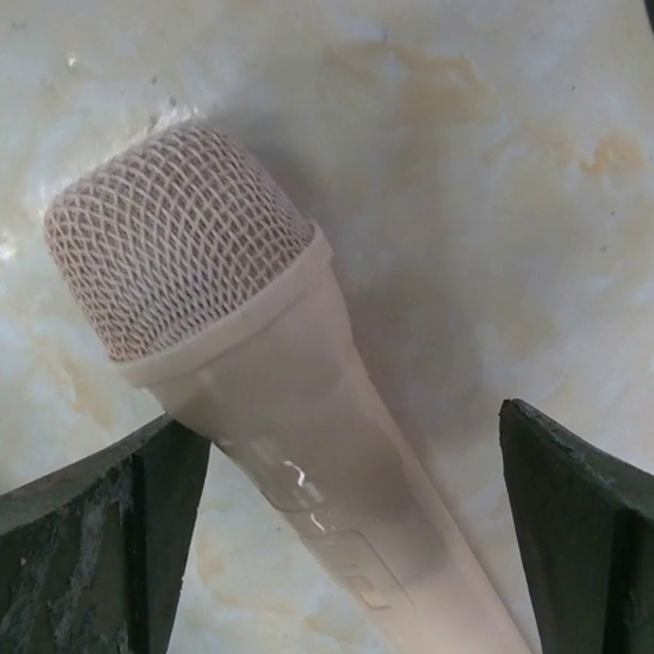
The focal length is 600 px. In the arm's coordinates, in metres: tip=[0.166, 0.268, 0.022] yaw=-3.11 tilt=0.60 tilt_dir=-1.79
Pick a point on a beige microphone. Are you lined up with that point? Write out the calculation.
Beige microphone: at (188, 254)
Spot straight below the gripper: (354, 410)
Offset right in the picture: about -0.035 m
Offset up in the picture: about 0.044 m
Picture right, in the arm's axes = (cos(yaw), sin(yaw)) = (cos(-3.11), sin(-3.11)) = (-1.000, -0.032)
Picture up, in the arm's axes = (-sin(yaw), cos(yaw)) = (0.032, -1.000)
Move = offset right * picture right + offset up * picture up = -0.035 * (-1.000, -0.032) + 0.044 * (0.032, -1.000) = (0.036, -0.043) m
Target = tip + move = (0.166, 0.268) + (0.036, -0.043) = (0.202, 0.225) m
Length of the move = sqrt(0.036^2 + (-0.043)^2) = 0.056 m
Lined up (within 0.02 m)? 0.056 >= 0.02, so no
